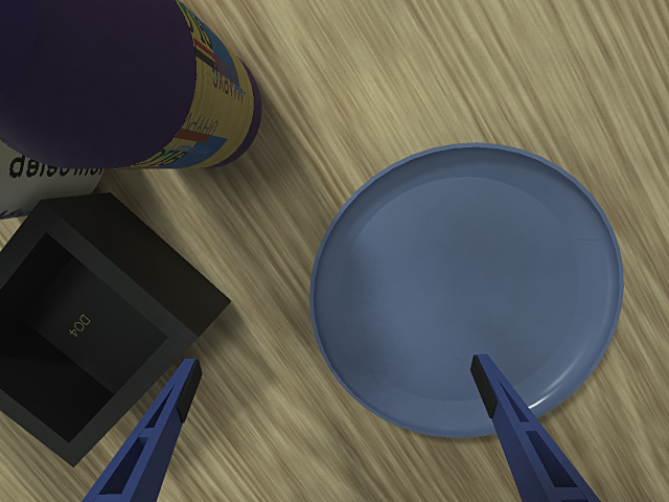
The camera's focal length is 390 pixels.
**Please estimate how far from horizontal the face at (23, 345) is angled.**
about 90 degrees

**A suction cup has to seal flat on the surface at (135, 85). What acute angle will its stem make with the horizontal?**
about 29 degrees

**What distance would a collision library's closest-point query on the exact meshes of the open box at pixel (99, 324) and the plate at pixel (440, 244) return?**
about 1.6 inches

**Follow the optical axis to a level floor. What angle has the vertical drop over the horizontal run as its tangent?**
about 78 degrees

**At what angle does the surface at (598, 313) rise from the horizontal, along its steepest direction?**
about 29 degrees

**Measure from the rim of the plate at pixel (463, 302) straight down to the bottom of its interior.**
about 0.3 inches

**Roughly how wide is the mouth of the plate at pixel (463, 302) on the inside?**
about 5.3 inches

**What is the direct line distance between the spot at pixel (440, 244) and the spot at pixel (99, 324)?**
about 6.5 inches

